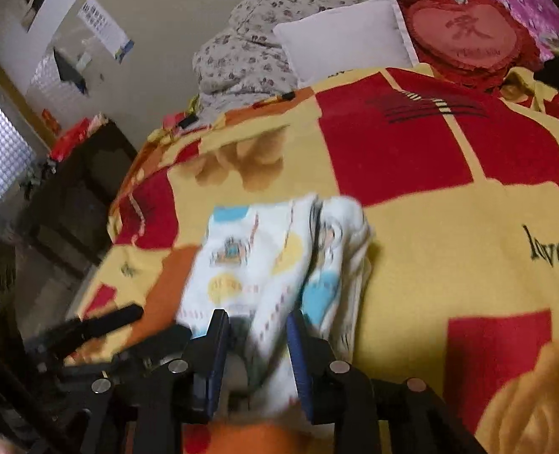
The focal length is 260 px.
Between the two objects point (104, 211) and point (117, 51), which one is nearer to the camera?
point (117, 51)

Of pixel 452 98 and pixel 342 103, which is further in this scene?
pixel 342 103

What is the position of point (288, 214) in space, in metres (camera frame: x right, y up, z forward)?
(0.006, 0.008, 0.161)

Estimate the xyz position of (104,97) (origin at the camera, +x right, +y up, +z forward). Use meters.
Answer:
(-1.141, 0.920, 1.292)

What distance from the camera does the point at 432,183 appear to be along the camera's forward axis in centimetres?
18.6

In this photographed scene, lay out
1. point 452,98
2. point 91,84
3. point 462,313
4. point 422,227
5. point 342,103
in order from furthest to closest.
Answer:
1. point 91,84
2. point 342,103
3. point 452,98
4. point 422,227
5. point 462,313

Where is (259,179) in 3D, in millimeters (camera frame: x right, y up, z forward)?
(-22, 55, 295)

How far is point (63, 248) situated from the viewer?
5.330 ft

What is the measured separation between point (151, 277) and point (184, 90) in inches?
51.25

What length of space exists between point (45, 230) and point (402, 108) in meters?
2.379

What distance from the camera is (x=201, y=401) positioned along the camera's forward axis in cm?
6.2

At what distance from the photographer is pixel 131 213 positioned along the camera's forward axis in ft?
1.509

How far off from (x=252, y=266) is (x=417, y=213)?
0.447ft

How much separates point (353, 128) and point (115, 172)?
6.785 ft

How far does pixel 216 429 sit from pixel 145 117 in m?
1.743

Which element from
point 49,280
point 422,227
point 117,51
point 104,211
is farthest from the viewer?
point 104,211

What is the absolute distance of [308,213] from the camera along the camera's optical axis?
15.0 cm

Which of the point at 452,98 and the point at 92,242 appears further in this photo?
the point at 92,242

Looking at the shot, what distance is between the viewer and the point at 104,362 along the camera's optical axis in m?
0.100

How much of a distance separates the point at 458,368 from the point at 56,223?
1725 millimetres

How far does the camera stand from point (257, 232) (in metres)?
0.168

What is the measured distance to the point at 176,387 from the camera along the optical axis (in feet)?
0.213

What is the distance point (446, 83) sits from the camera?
26.5cm
